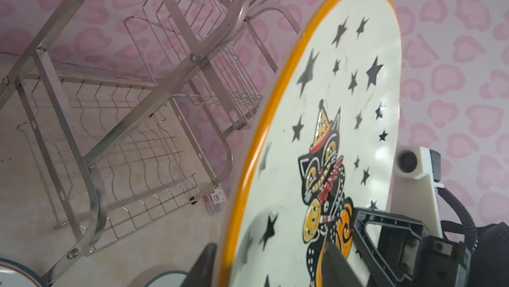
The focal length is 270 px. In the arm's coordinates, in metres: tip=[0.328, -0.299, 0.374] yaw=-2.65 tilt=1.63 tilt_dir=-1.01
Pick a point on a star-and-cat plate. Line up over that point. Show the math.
Star-and-cat plate: at (321, 152)
Spot straight below the gripper: (267, 261)
Error right in the picture ≈ 0.008 m
Error up in the picture ≈ 0.048 m
Picture right, in the arm's axes = (cos(yaw), sin(yaw)) = (cos(-2.65), sin(-2.65)) = (-0.882, -0.472)
Picture up, in the arm's axes = (-sin(yaw), cos(yaw)) = (0.472, -0.882)
Move = error right × picture right + error up × picture up = 0.008 × (-0.882, -0.472) + 0.048 × (0.472, -0.882) = (0.016, -0.046) m
New position = tip + move = (0.328, -0.299) + (0.016, -0.046) = (0.344, -0.345) m
Distance to move = √(0.016² + (-0.046)²) = 0.049 m
Lined up before the move (within 0.02 m)? 0.049 ≥ 0.02, so no
